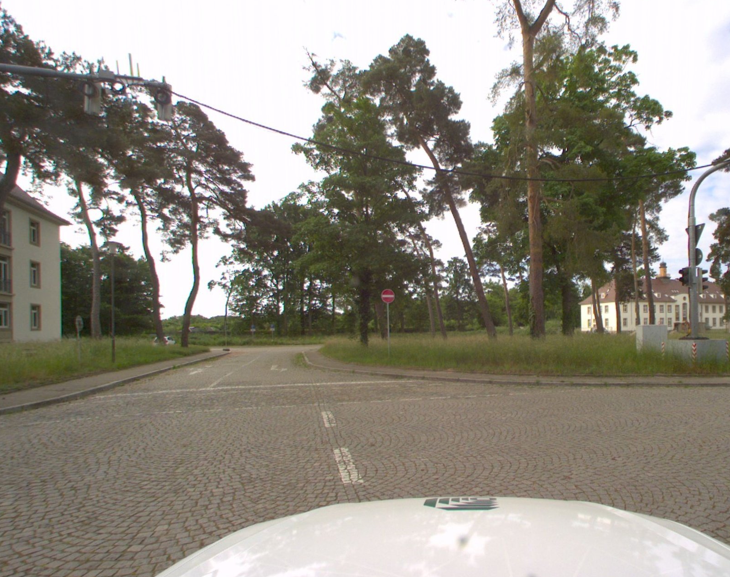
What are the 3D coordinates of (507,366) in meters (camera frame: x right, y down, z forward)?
(5.02, 2.67, 14.62)

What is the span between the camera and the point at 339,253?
2559cm

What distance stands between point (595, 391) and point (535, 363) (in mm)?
4320

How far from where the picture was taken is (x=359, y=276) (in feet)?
78.5

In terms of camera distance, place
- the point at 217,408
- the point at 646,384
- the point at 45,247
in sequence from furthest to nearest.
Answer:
the point at 45,247
the point at 646,384
the point at 217,408

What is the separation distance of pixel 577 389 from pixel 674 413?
3839mm

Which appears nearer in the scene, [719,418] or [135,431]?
[719,418]

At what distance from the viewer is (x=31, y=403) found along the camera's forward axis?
12024 millimetres

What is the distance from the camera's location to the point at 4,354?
59.6ft

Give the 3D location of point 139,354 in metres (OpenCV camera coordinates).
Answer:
(-11.63, 3.64, 26.54)

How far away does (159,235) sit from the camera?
42.5 metres

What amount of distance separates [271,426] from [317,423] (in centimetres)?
72

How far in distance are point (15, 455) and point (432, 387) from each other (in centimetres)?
850

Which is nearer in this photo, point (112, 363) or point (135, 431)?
point (135, 431)

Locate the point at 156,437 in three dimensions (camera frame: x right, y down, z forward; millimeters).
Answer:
(-2949, 2200, 7133)

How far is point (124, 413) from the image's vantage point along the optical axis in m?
9.63

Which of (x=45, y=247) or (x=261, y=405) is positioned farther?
(x=45, y=247)

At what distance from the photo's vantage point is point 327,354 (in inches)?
1139

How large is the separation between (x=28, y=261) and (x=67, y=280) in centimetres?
4916

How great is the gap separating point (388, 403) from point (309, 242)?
15395 mm

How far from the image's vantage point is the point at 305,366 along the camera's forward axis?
22.6 meters

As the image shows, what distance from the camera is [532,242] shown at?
1863 centimetres

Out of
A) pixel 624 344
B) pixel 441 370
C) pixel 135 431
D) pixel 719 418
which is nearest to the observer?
pixel 719 418
